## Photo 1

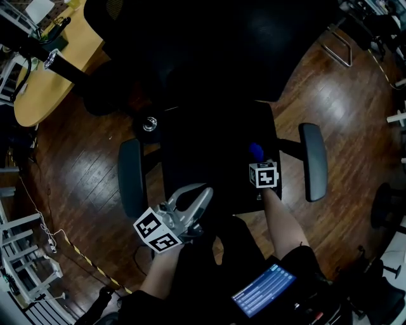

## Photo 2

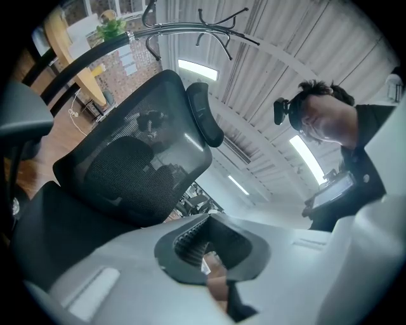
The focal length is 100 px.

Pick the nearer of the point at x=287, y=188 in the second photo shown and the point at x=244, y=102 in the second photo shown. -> the point at x=244, y=102 in the second photo shown
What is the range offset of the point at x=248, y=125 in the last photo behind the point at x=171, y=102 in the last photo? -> 5.9 ft
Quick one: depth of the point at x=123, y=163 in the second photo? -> 0.7 ft
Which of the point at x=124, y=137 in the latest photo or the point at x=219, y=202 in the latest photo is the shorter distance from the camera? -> the point at x=124, y=137 in the latest photo
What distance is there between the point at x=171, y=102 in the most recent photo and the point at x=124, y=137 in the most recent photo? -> 0.7 ft
